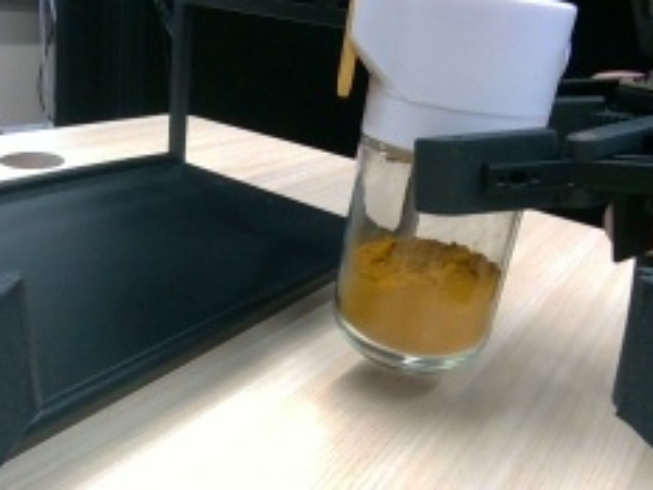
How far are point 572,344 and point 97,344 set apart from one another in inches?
8.75

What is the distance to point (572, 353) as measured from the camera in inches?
11.80

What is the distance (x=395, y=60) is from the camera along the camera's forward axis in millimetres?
204

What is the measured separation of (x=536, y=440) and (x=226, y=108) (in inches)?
51.76

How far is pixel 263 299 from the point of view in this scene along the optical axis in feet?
0.93

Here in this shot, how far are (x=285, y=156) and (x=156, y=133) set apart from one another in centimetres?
14.1

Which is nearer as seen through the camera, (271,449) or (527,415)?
(271,449)

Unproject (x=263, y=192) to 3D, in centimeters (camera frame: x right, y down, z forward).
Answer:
(-4.6, -3.7, 43.2)

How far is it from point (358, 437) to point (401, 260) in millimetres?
65

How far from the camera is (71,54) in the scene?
145.6 centimetres

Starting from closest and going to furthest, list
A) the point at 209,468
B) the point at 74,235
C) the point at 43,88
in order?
the point at 209,468
the point at 74,235
the point at 43,88

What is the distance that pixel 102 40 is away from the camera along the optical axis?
146.1cm

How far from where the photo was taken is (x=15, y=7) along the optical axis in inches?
63.45

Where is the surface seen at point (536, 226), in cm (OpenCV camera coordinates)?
(15.7, -1.4, 47.8)

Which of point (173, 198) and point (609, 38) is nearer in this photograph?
point (173, 198)

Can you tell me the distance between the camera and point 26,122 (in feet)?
5.71

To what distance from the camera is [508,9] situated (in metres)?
0.19
